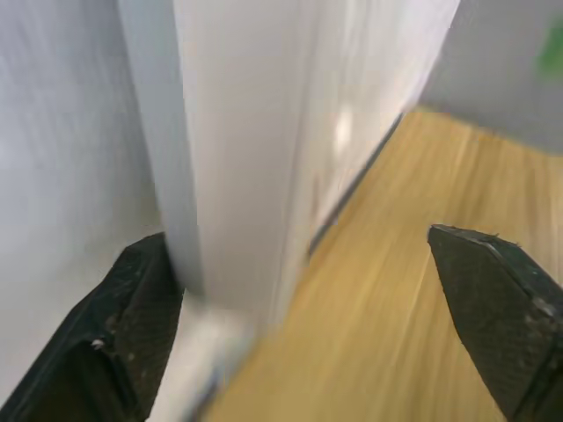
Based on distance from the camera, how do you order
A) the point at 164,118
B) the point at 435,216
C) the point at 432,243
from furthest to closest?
the point at 435,216
the point at 432,243
the point at 164,118

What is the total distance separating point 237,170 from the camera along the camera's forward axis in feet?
0.235

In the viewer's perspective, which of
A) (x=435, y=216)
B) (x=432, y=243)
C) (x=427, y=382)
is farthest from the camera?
(x=435, y=216)

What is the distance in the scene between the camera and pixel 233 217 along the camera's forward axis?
0.248 ft

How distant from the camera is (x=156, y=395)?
73mm

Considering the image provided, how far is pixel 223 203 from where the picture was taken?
74mm

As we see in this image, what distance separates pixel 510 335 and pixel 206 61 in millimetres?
75

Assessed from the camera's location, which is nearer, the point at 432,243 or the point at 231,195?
the point at 231,195

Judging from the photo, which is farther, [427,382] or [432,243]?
[427,382]

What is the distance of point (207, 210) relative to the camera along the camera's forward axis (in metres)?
0.072

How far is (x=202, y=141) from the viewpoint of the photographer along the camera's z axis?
65mm

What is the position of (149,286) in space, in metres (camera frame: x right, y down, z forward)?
(-0.026, 0.015, 0.068)

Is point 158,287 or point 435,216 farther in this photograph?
point 435,216

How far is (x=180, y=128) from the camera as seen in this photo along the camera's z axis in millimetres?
61

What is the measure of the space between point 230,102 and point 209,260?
0.034 meters

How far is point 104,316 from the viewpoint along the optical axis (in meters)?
0.061

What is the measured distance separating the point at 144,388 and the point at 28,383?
2.0cm

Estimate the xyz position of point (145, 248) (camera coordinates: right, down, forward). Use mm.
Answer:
(-29, 8, 74)

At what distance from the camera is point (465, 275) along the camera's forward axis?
0.081 m

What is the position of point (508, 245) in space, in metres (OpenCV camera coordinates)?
(0.051, 0.008, 0.077)

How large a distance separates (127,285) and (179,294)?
15 mm

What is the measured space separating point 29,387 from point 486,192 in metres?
0.469
